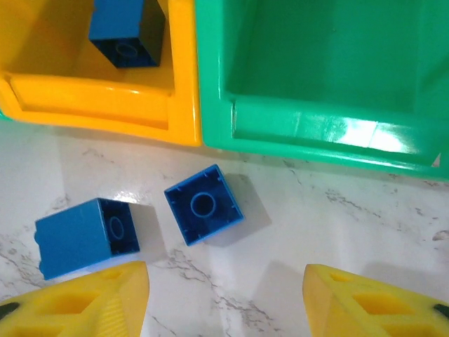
Which way to the adjoining green bin at (316, 123) from the tool tip, left or right? right
Find: distance between gripper tips and the yellow-orange bin at (91, 105). about 4.4 inches
Estimate how far from the lens the adjoining green bin at (316, 123) is. about 4.7 inches
Figure out the distance from the fingertips to the square blue brick at (205, 206). about 2.3 inches
